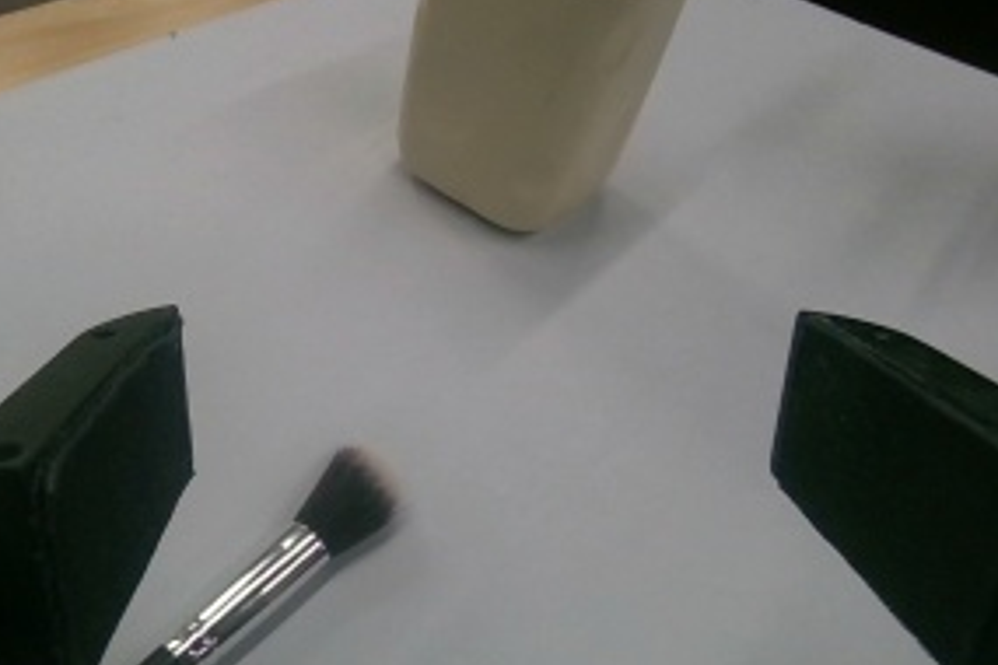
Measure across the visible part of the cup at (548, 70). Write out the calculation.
Physical span ≈ 9.2 cm
Edge pixels: (413, 48), (647, 87)
Span in the image = √((647 - 413)² + (87 - 48)²) = 237 px
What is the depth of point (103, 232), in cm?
28.6
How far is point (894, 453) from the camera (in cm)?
8.1
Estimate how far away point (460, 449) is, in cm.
24.5
